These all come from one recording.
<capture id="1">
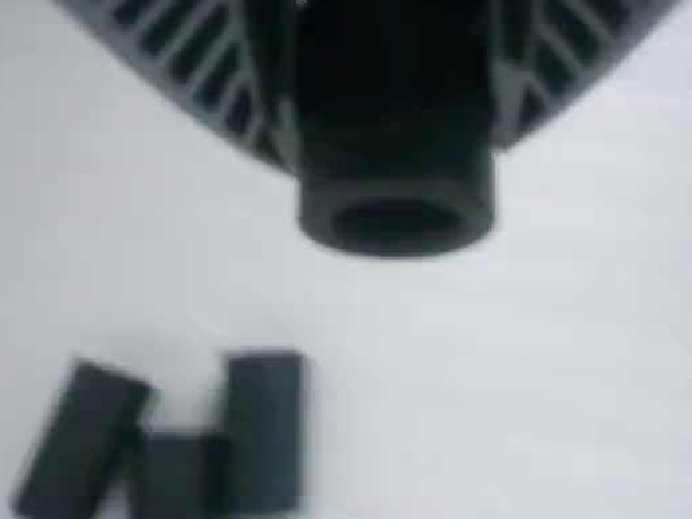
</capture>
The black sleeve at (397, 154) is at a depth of 8.0cm.
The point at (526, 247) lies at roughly 25.5cm from the camera.
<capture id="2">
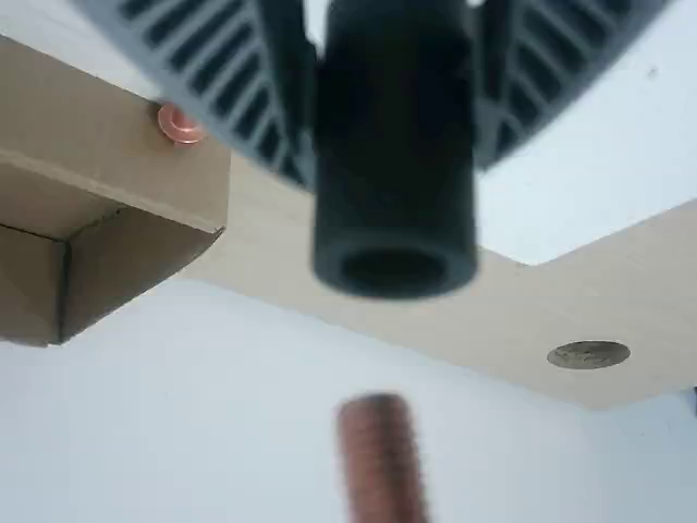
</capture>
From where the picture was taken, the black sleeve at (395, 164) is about 8.8cm away.
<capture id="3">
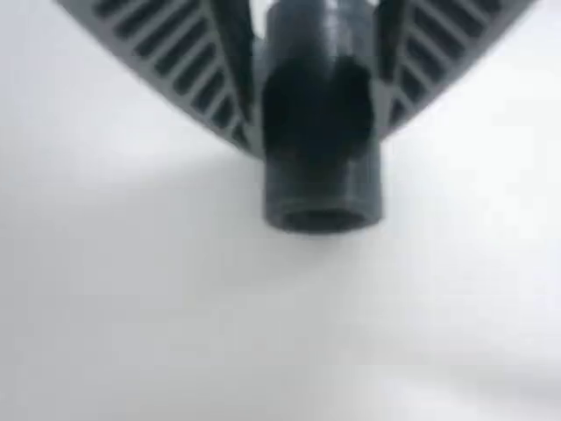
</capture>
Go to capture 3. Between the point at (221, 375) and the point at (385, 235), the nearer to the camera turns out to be the point at (385, 235).
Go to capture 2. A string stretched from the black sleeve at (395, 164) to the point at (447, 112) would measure 1.4cm.
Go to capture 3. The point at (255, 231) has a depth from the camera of 14.6cm.
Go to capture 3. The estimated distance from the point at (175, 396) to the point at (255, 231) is 8.2cm.
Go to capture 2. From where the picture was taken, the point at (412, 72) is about 8.9cm away.
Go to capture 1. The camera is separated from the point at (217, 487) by 23.2cm.
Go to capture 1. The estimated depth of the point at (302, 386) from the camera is 23.5cm.
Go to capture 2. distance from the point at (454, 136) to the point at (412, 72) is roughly 1.4cm
